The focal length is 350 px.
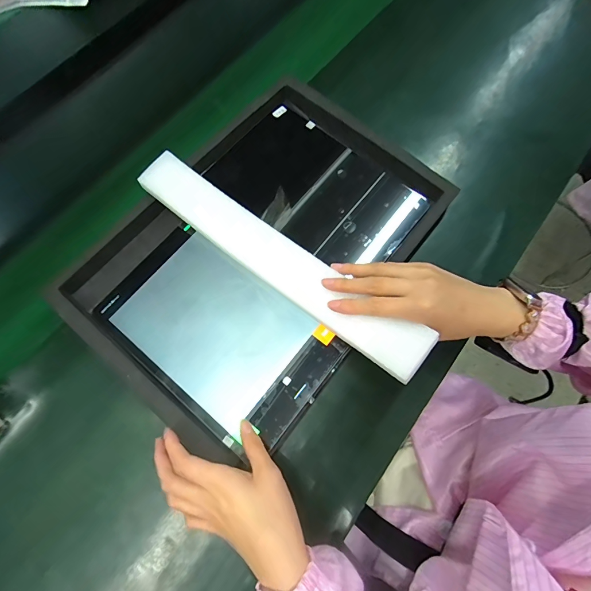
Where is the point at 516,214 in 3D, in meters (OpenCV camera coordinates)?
(0.377, -0.139, 0.592)

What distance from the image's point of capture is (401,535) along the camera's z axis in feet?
1.35

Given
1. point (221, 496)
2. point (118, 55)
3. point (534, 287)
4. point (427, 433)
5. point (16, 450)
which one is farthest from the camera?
point (534, 287)

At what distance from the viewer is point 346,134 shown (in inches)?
18.56

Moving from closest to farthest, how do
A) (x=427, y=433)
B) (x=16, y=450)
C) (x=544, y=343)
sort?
1. (x=544, y=343)
2. (x=16, y=450)
3. (x=427, y=433)

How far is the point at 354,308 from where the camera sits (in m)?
0.33

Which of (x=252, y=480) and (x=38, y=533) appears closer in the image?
(x=252, y=480)

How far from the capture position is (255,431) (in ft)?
1.10

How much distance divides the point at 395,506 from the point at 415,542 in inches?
1.79

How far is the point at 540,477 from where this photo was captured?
0.875ft

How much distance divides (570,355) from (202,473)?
363 mm

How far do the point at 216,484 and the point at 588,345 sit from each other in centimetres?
36.8

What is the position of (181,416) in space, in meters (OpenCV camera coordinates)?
(-0.114, 0.122, 0.347)

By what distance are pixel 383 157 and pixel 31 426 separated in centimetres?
52.4

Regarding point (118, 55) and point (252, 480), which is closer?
point (252, 480)

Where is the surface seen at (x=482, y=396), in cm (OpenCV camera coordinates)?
(26.4, 14.3, 49.0)

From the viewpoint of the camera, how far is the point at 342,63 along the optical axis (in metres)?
0.72

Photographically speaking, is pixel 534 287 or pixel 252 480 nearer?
pixel 252 480

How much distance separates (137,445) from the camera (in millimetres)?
380

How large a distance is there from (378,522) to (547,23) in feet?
2.68

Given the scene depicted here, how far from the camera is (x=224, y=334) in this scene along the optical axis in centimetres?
38.6

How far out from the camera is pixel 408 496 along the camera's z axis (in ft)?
1.48

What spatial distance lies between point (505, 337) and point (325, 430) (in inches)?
8.20
